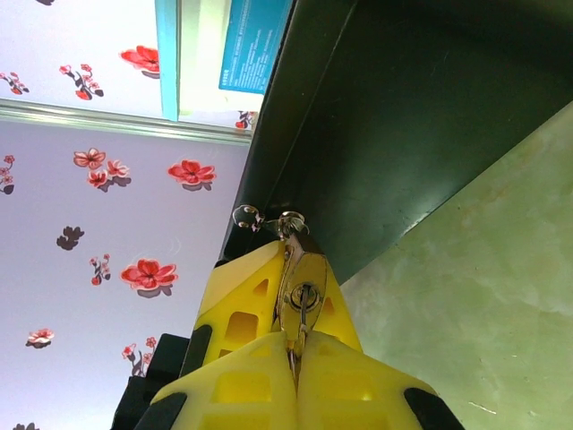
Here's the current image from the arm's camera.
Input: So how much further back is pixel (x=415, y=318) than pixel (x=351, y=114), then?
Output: Estimated 100 mm.
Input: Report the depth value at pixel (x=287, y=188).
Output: Estimated at 157 mm.
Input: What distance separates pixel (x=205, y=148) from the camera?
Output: Its depth is about 928 mm.
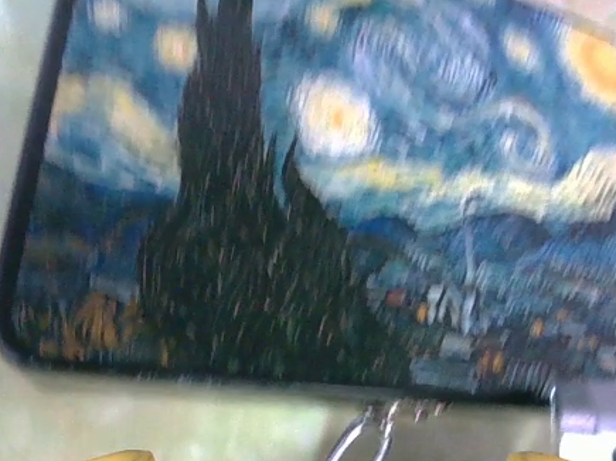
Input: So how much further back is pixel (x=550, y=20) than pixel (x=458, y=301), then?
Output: Estimated 71 mm.
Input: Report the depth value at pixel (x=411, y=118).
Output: Estimated at 198 mm.
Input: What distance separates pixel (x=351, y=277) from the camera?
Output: Its depth is about 168 mm.
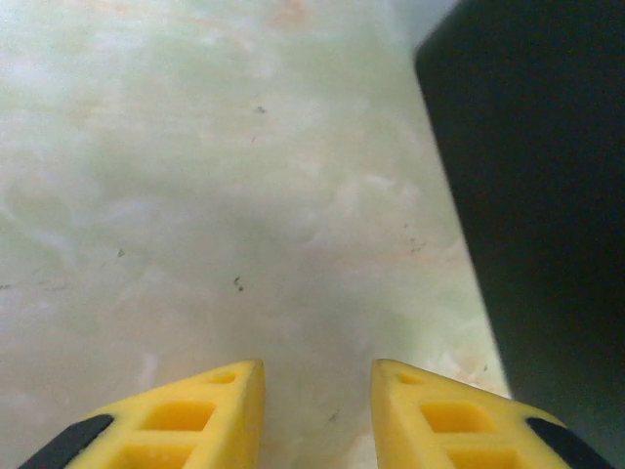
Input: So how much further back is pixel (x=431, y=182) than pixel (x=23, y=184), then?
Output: Estimated 29 mm.
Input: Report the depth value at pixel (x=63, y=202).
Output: Estimated at 90 mm.
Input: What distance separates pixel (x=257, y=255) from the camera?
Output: Its depth is about 101 mm.
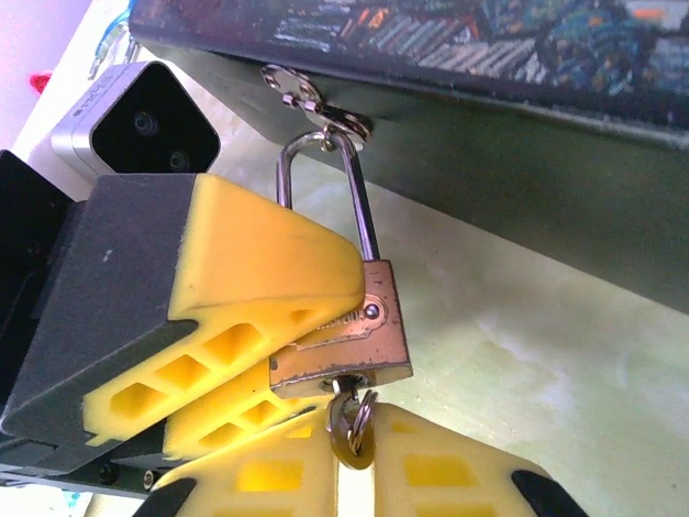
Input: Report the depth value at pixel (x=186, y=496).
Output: Estimated at 59 mm.
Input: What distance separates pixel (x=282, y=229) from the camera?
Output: Its depth is about 88 mm.
